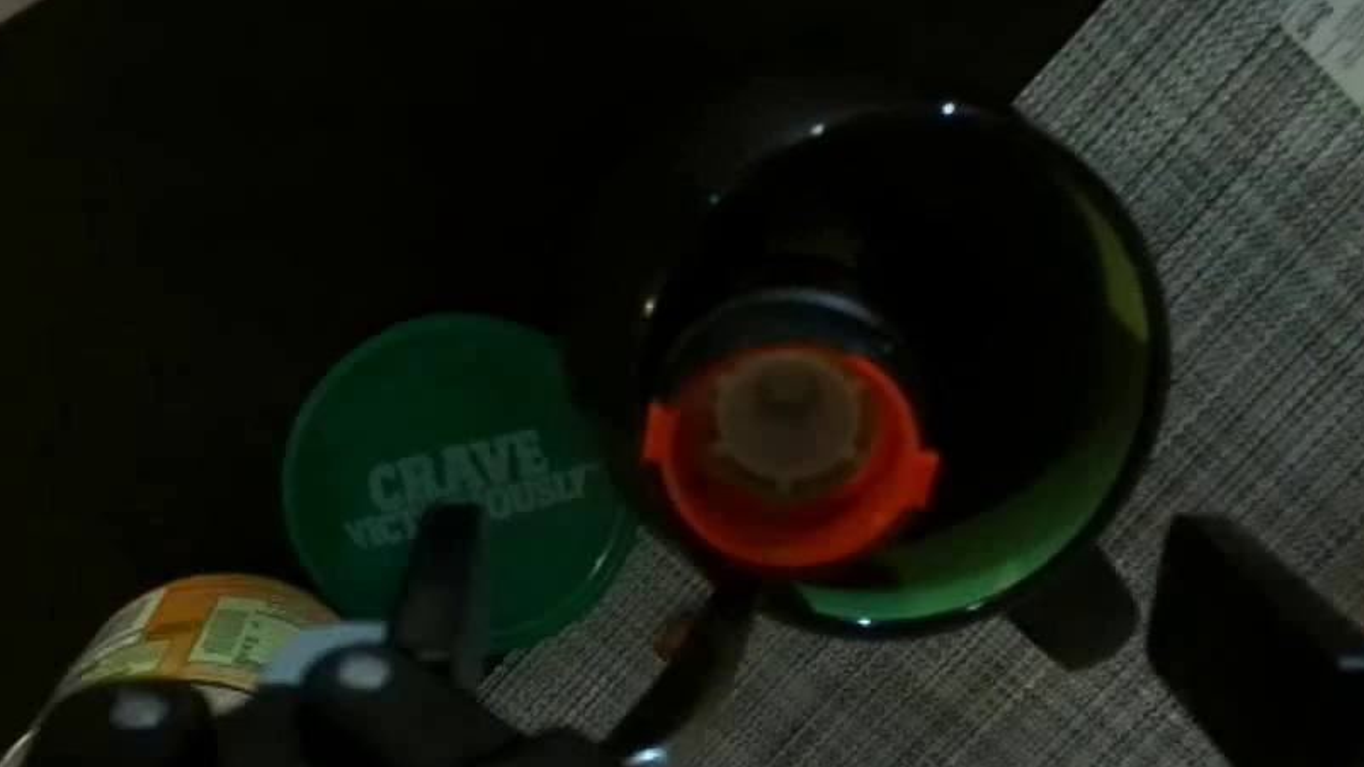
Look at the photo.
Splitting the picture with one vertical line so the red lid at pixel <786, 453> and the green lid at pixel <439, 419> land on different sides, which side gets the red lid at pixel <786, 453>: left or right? right
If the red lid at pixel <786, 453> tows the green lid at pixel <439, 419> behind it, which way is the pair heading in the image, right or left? right
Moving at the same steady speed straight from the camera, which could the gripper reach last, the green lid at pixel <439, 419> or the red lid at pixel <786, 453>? the green lid
